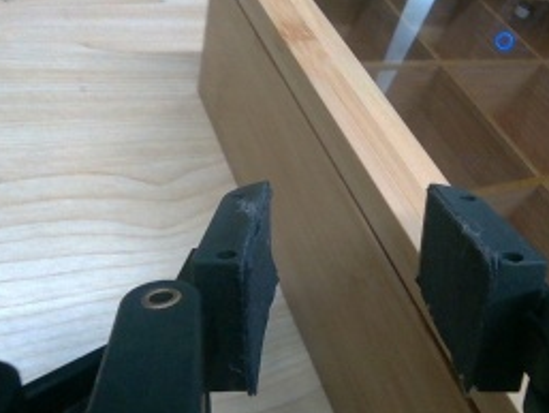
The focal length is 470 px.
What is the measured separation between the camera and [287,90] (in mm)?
170

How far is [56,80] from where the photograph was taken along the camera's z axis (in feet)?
0.817

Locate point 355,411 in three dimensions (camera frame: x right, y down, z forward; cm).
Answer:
(2.8, 7.0, 15.7)

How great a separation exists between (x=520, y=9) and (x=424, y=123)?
5.07 inches

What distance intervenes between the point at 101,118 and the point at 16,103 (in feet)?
0.129

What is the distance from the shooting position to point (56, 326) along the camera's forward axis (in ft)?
0.560

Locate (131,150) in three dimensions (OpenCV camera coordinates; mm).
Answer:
(-69, -27, 229)

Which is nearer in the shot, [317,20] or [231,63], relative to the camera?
[317,20]

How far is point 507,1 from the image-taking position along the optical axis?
268 millimetres

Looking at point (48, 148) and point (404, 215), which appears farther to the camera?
point (48, 148)

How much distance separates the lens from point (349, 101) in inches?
5.88

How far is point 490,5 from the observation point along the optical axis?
10.32 inches

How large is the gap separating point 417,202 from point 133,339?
86 mm

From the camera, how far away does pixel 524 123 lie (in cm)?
23.1

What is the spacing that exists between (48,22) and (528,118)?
273 mm

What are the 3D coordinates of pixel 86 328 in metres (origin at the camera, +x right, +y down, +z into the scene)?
(-0.068, 0.044, 0.172)

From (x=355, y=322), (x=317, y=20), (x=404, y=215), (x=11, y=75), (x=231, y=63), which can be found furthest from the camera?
(x=11, y=75)

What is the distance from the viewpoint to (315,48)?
167mm

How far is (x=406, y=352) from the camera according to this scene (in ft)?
0.420

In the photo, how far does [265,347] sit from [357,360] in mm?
43

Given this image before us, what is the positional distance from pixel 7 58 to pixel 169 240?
140 millimetres

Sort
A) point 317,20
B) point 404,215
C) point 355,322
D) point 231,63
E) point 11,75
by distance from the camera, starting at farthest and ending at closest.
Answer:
point 11,75
point 231,63
point 317,20
point 355,322
point 404,215

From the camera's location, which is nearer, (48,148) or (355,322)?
(355,322)
